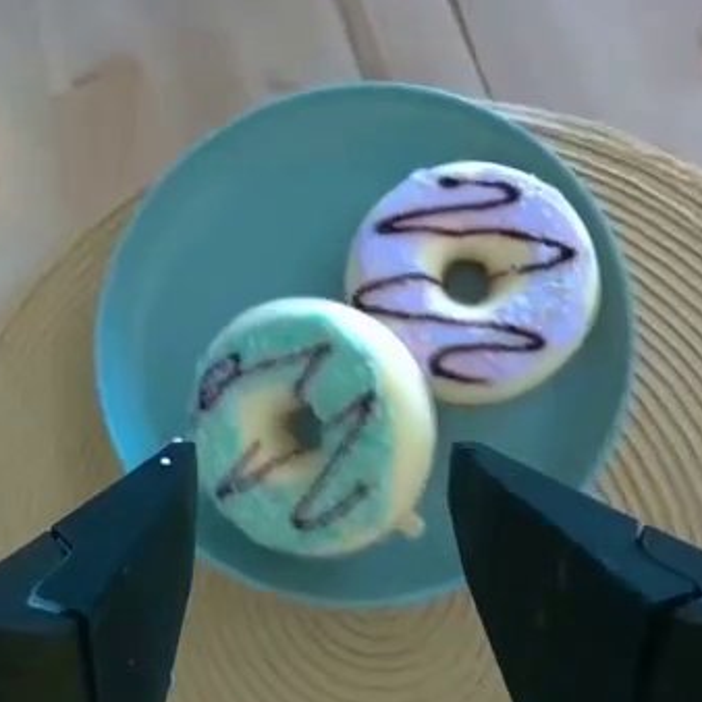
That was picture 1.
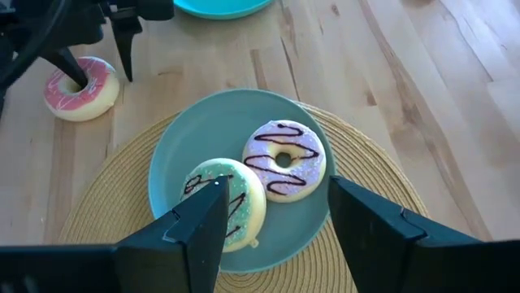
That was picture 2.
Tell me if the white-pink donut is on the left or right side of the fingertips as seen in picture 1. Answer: Right
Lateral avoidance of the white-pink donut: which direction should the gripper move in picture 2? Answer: Right
